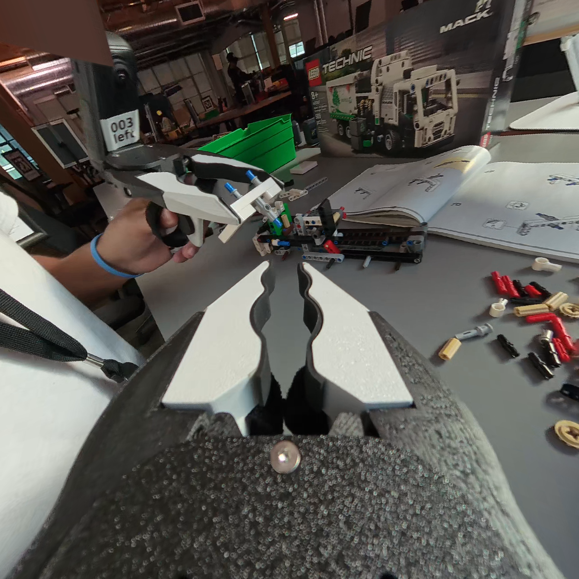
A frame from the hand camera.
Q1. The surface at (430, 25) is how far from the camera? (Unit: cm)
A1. 31.9 centimeters.

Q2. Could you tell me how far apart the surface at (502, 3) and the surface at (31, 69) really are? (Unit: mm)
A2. 7213 millimeters.

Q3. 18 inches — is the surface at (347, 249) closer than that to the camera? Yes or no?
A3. Yes.

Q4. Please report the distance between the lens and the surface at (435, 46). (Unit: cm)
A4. 32.7 centimeters.

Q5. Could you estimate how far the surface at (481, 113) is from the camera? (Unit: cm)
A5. 33.0 centimeters.

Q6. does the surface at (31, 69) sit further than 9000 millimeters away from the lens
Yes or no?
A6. No.

